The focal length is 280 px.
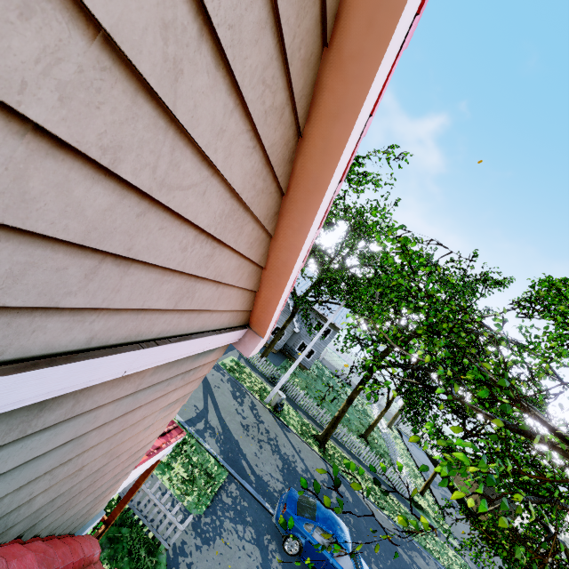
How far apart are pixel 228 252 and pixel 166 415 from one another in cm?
247

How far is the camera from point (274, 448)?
1466 centimetres

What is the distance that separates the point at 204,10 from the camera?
2.52 feet

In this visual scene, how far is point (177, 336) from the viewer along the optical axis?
2.00m

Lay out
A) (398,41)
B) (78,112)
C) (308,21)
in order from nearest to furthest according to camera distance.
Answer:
(78,112) < (308,21) < (398,41)

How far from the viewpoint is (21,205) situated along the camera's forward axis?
70 centimetres

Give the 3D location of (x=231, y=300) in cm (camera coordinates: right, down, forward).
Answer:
(-46, 14, 249)

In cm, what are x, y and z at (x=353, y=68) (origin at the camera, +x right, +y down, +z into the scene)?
(31, -97, 128)

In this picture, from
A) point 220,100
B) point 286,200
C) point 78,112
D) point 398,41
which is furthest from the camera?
point 286,200

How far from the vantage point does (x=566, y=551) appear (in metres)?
7.15

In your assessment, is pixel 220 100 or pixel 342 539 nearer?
pixel 220 100

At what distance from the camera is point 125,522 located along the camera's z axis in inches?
279

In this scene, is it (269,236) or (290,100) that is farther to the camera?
(269,236)

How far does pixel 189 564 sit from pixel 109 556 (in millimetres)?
2074

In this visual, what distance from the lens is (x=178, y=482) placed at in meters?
9.09

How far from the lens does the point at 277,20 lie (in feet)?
3.23

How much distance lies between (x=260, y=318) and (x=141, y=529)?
769 cm

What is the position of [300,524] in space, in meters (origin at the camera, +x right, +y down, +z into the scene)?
(0.56, 8.18, 9.67)

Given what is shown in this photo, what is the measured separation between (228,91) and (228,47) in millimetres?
137

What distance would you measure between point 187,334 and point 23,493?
126 centimetres

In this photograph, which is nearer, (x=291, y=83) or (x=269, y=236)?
(x=291, y=83)

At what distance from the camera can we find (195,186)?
117 cm

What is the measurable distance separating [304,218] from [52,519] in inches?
125
